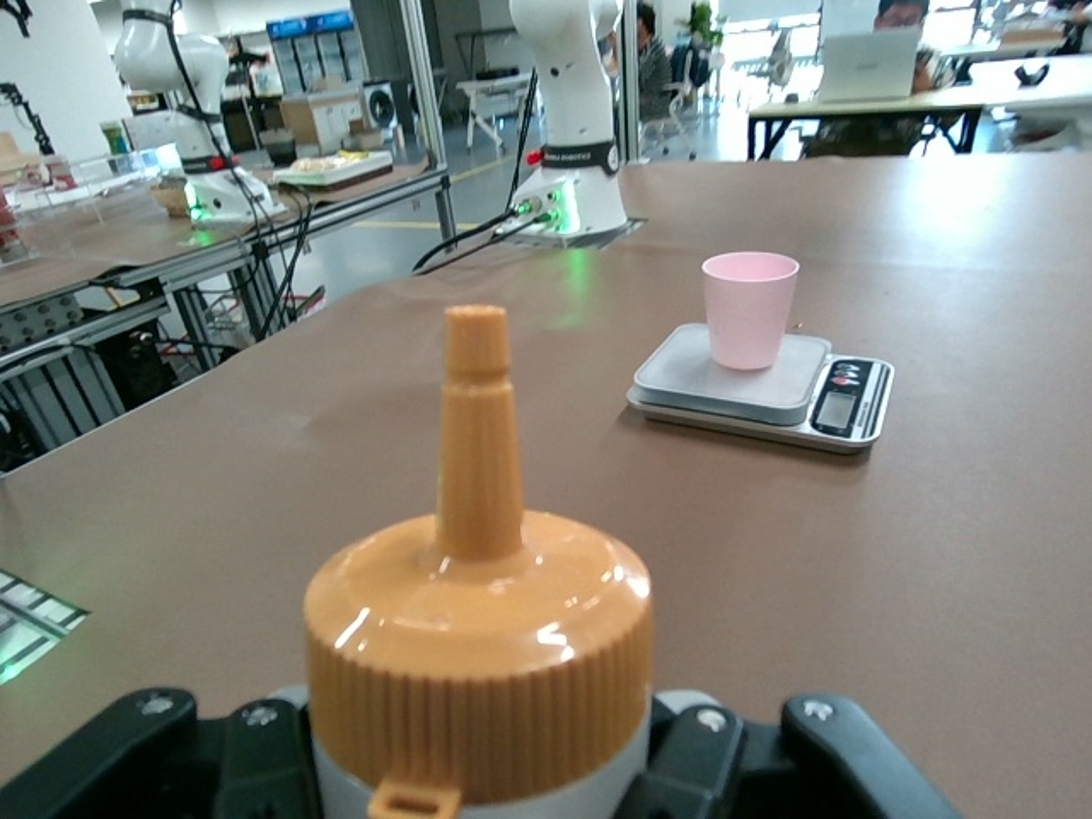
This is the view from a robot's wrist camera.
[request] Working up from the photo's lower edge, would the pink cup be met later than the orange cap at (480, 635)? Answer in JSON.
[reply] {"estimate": "yes"}
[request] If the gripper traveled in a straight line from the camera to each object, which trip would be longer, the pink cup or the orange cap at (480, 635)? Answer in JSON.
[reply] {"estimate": "the pink cup"}
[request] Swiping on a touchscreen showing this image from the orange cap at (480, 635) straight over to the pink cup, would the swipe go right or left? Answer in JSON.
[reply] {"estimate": "right"}
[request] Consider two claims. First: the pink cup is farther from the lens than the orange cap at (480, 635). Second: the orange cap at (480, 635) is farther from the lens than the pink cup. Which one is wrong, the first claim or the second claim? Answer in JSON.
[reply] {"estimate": "the second claim"}
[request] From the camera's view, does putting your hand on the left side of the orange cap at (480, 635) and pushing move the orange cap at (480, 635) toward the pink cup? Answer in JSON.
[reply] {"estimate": "yes"}
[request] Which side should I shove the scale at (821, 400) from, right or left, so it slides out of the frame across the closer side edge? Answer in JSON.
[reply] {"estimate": "left"}
